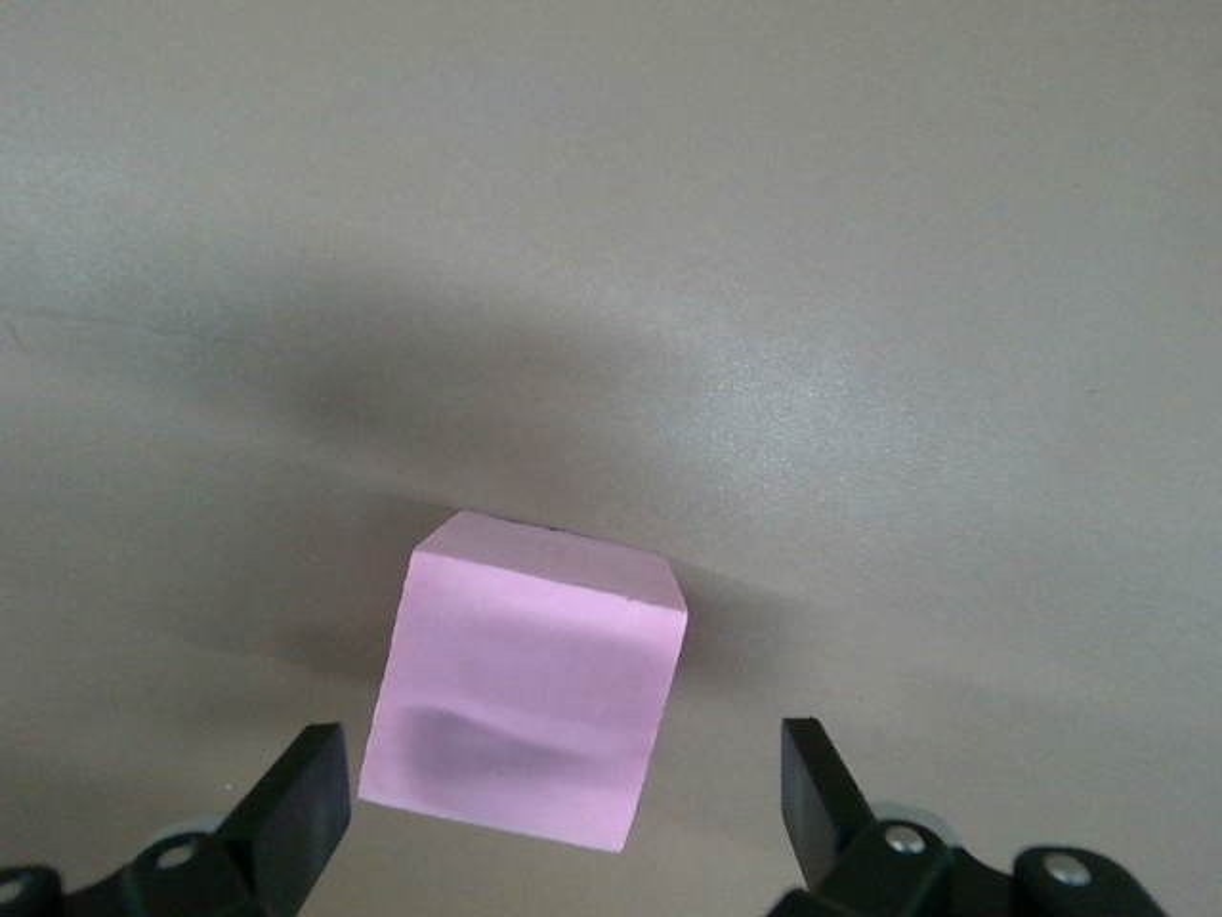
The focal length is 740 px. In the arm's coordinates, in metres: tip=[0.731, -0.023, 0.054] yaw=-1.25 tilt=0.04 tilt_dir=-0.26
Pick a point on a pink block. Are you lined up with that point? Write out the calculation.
Pink block: pixel (537, 640)
Going straight down, the gripper lands at: (567, 725)
Gap right in the picture ≈ -0.007 m
Gap up in the picture ≈ 0.020 m
Picture right, in the arm's axes = (cos(yaw), sin(yaw)) = (cos(-1.25), sin(-1.25)) = (0.315, -0.949)
Picture up, in the arm's axes = (-sin(yaw), cos(yaw)) = (0.949, 0.315)
Move = gap right × picture right + gap up × picture up = -0.007 × (0.315, -0.949) + 0.020 × (0.949, 0.315) = (0.017, 0.013) m
New position = tip + move = (0.731, -0.023) + (0.017, 0.013) = (0.748, -0.010) m
Distance to move = √(0.017² + 0.013²) = 0.021 m
Lined up (within 0.02 m)? 0.021 ≥ 0.02, so no
